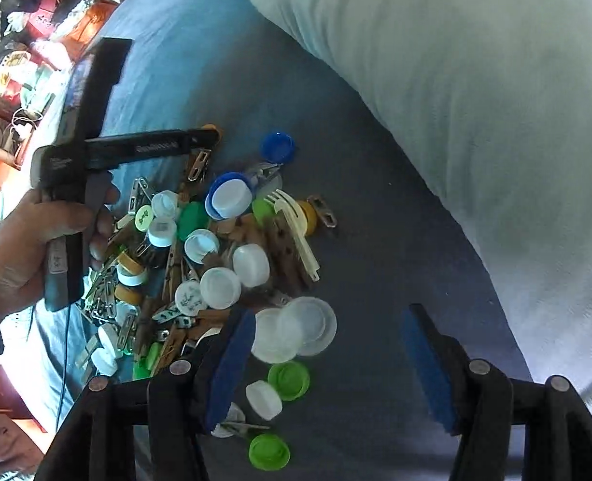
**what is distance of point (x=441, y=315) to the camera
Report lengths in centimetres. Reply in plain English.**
About 18.5 cm.

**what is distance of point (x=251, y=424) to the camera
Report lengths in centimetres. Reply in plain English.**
About 20.8 cm.

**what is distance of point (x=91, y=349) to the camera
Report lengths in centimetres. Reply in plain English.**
About 27.7 cm.

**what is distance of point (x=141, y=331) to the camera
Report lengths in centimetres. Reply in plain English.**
About 25.3 cm.

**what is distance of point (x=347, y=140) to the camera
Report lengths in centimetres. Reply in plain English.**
About 24.4 cm.

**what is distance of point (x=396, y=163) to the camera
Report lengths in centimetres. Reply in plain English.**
About 22.4 cm.

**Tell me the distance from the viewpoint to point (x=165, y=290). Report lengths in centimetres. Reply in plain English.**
26.3 cm.

